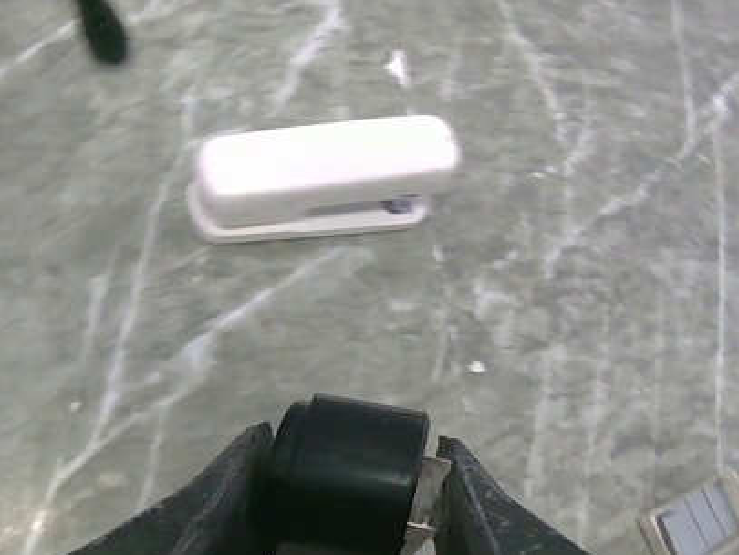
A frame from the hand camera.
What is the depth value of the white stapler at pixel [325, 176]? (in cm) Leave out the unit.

27.1

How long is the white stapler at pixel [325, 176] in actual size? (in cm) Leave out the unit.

10.9

